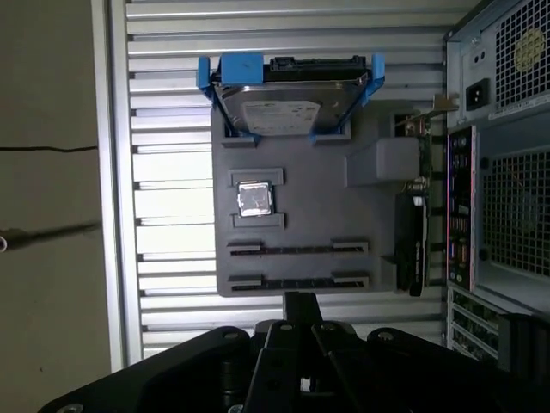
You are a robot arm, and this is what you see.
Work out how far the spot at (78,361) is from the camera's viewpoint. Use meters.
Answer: Approximately 1.183 m
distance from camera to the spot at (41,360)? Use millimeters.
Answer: Approximately 1187 mm
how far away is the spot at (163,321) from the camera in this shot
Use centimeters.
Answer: Approximately 37.6 cm
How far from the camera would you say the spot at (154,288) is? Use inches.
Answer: Approximately 14.7 in
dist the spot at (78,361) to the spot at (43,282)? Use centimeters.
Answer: Approximately 30.4 cm
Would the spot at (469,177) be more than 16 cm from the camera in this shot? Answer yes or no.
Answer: Yes
